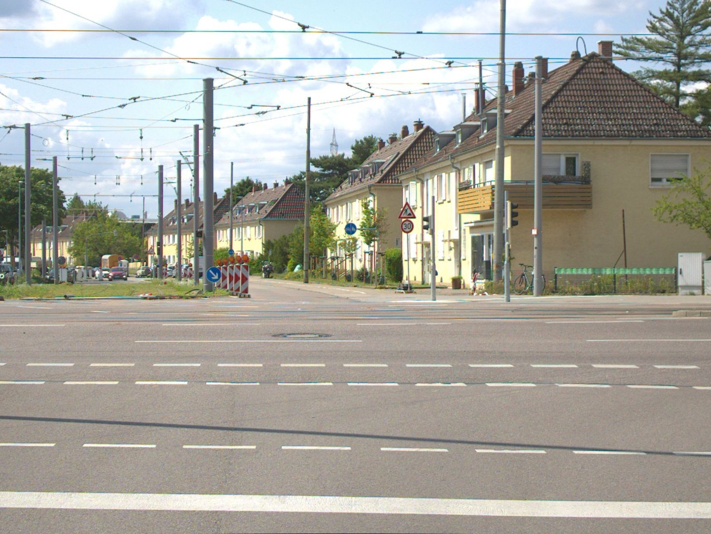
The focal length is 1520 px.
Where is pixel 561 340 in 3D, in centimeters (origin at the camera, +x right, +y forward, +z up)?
(279, 2074, -99)

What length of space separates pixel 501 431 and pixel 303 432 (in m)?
1.59

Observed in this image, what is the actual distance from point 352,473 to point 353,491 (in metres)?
0.66

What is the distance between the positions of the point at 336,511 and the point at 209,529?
89 cm

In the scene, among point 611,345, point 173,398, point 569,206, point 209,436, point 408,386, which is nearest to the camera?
point 209,436

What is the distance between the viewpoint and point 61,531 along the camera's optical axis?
309 inches

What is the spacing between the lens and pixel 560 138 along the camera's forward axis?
206 ft

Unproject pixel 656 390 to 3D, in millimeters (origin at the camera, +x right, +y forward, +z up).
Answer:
(3009, 15298, -1228)

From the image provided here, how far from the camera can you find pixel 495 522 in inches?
333

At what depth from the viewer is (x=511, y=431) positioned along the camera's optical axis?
39.7 feet

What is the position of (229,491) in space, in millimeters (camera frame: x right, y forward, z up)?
(-760, 9179, -1346)

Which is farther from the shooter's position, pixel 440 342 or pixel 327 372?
pixel 440 342

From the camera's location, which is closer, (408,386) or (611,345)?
(408,386)

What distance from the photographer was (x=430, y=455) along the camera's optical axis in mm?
10827

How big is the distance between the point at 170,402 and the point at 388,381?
274 centimetres

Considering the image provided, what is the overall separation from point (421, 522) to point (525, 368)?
28.9 ft

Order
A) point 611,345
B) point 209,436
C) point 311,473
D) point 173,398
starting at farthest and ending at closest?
point 611,345 → point 173,398 → point 209,436 → point 311,473

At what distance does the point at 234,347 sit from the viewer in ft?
62.4

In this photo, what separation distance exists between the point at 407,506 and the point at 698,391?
23.6 ft

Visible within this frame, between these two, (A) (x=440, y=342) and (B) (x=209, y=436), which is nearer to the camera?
(B) (x=209, y=436)

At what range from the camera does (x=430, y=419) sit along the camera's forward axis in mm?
12804

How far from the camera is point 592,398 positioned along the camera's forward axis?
47.7ft

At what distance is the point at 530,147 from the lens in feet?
207
